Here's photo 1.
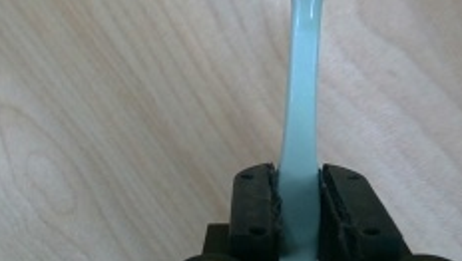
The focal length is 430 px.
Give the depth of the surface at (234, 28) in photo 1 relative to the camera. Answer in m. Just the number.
0.147

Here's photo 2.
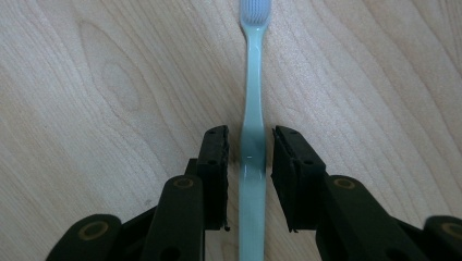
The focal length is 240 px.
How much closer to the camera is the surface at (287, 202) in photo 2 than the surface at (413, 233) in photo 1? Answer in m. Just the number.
0.061

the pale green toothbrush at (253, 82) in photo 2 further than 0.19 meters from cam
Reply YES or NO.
NO.

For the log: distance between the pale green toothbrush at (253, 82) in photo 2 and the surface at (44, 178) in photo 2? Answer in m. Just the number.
0.116

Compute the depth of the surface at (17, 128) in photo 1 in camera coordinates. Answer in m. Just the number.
0.155

